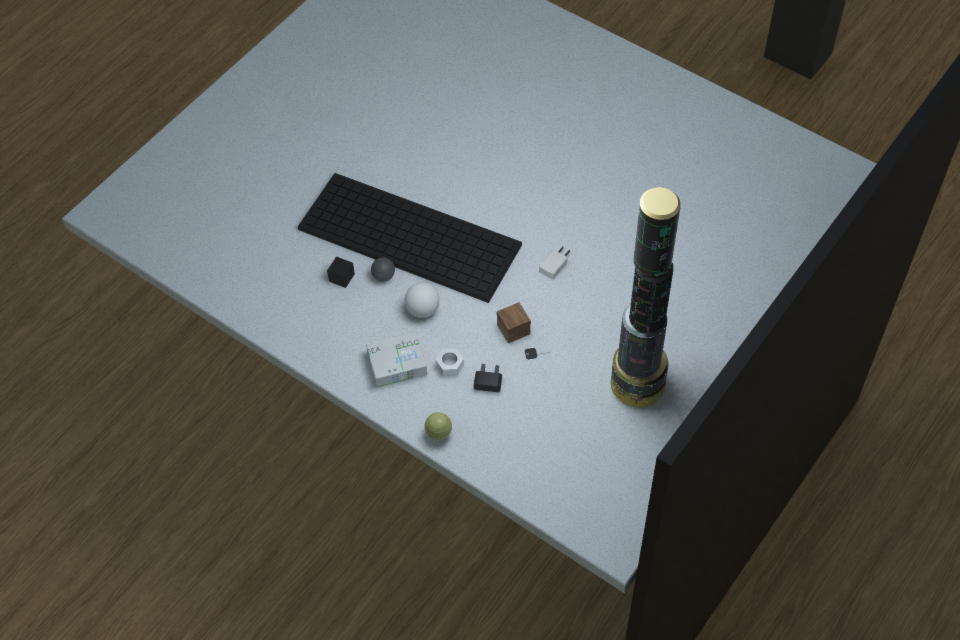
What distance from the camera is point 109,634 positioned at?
277.7 centimetres

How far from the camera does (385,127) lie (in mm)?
2552

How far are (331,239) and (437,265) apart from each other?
0.189 m

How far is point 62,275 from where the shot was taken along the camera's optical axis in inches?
128.43

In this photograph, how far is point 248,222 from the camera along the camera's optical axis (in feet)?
7.999

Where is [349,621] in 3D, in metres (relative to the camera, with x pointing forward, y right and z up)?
(2.782, -0.254, -0.587)

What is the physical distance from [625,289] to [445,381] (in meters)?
0.340

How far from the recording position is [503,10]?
271.0 centimetres

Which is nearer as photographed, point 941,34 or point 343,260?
point 343,260

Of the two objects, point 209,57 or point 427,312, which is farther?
point 209,57

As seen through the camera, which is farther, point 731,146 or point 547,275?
point 731,146

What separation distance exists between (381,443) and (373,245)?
2.386ft

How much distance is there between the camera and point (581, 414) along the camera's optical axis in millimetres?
2214

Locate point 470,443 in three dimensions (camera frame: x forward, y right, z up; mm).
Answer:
(2190, -15, -189)

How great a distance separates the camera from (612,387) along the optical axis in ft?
7.294

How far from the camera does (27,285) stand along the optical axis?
10.658 ft

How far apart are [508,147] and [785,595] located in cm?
104.2
